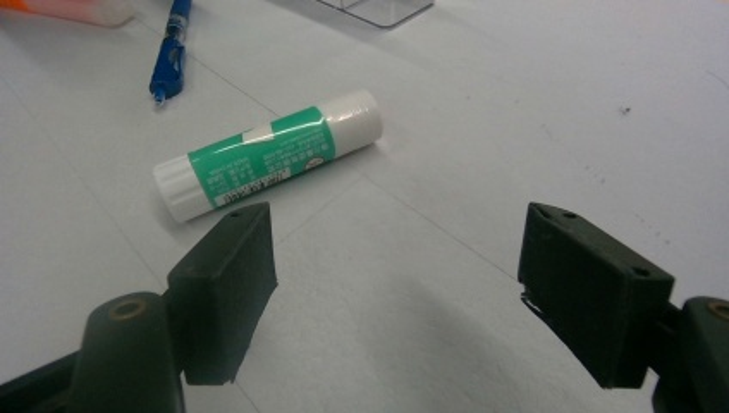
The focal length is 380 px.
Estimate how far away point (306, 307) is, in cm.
13.5
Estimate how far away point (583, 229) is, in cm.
8.0
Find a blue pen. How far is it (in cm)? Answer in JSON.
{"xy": [167, 76], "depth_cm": 21.0}
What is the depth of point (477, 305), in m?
0.134
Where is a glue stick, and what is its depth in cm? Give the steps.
Location: (208, 178)
Edges: (163, 195), (378, 114)
Size in pixels = sqrt((378 - 163)^2 + (195 - 114)^2) = 230 px
True size ≈ 9.5 cm
Distance = focal length * true size / size in pixels = 380 * 9.5 / 230 = 15.7 cm
